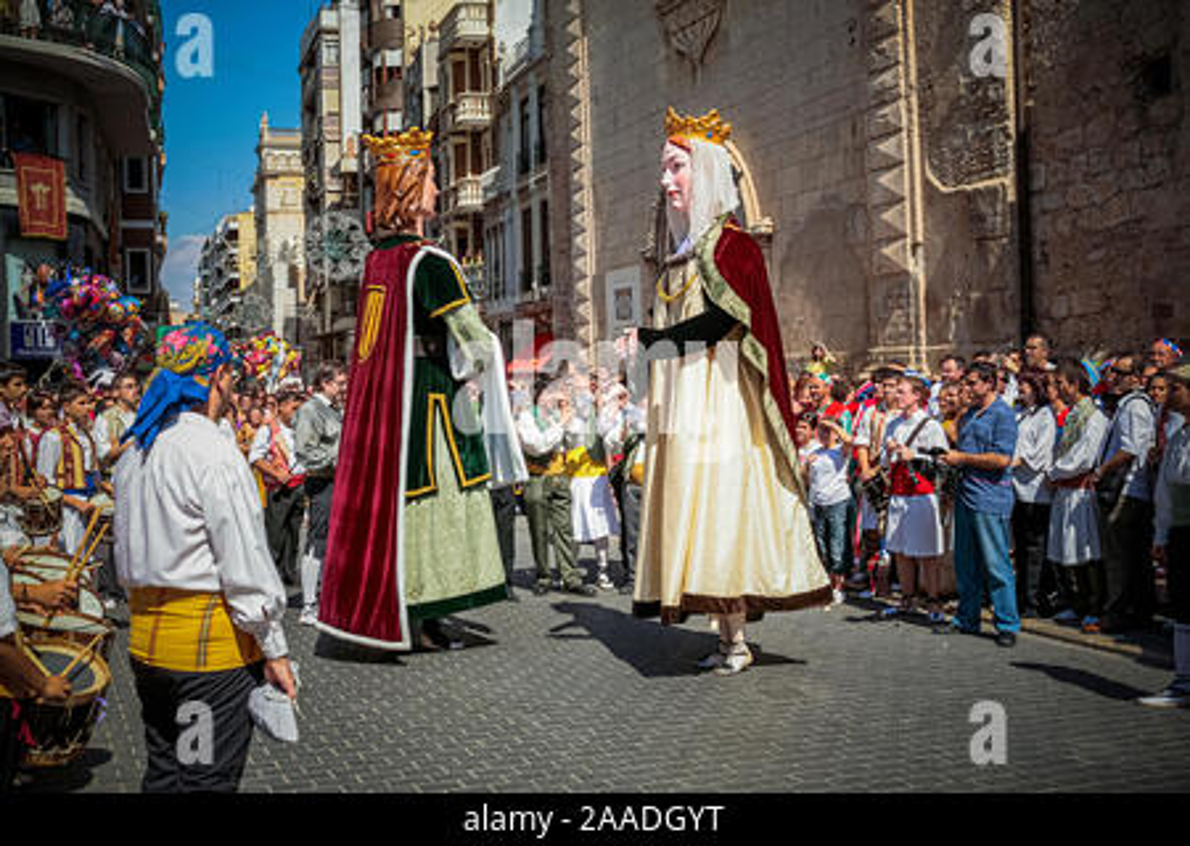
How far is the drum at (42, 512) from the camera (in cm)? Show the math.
Edges: (42, 487), (42, 537)
Real size ≈ 37.7 cm
Apparent size = 537 - 487 = 50 px
Focal length ≈ 1030 px
Depth = focal length · real size / apparent size = 1030 · 37.7 / 50 = 776.6 cm
